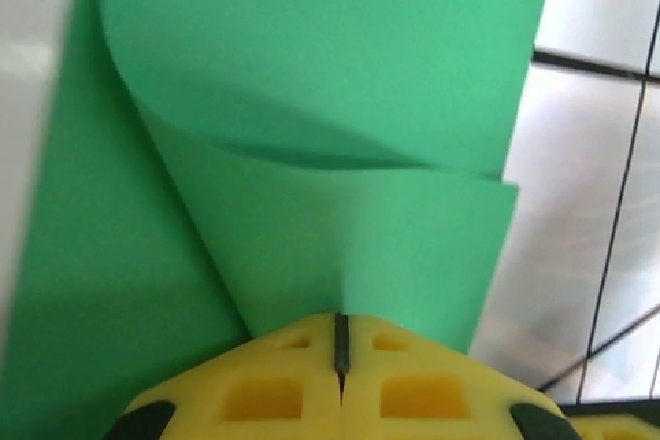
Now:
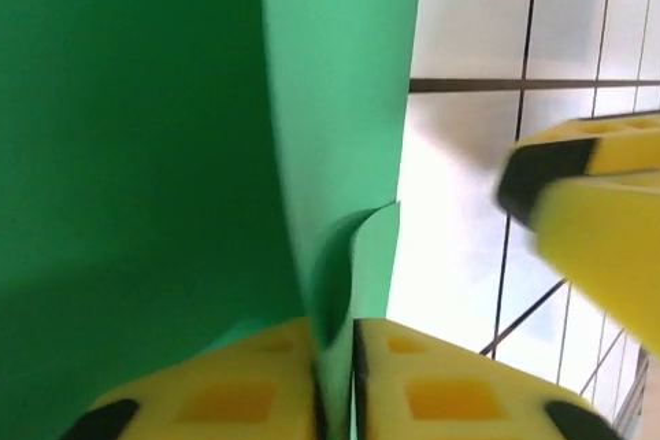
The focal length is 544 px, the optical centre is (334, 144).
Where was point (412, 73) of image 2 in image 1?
[536, 42]
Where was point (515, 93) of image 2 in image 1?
[636, 87]
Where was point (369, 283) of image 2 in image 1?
[476, 256]
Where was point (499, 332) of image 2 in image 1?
[593, 346]
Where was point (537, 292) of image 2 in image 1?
[638, 310]
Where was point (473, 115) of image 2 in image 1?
[592, 102]
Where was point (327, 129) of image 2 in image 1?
[453, 85]
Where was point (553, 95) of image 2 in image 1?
out of view
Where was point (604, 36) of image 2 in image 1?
out of view
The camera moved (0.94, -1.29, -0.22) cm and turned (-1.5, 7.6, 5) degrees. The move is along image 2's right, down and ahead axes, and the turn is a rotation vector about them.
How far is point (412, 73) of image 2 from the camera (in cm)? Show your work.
Same point in image 1: (536, 42)
Lens distortion: small
With the camera's turn undone = (536, 42) rotated by (1.5, -7.6, -5) degrees = (448, 18)
Disparity in y = 18 - 73 = -55 px
Pixels from centre = 18 - 144 = -126 px
Depth = (focal length · move down - pixels from centre · move ahead) / disparity = (544 · (-1.29) - (-126) · (-0.22)) / (-55) = (-701.76 - 27.72) / (-55) = -729.48 / (-55) = 13.3 cm
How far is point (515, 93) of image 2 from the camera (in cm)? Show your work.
Same point in image 1: (636, 87)
Lens distortion: small
With the camera's turn undone = (636, 87) rotated by (1.5, -7.6, -5) degrees = (542, 55)
Disparity in y = 55 - 93 = -38 px
Pixels from centre = 55 - 144 = -89 px
Depth = (focal length · move down - pixels from centre · move ahead) / disparity = (544 · (-1.29) - (-89) · (-0.22)) / (-38) = (-701.76 - 19.58) / (-38) = -721.34 / (-38) = 19.0 cm
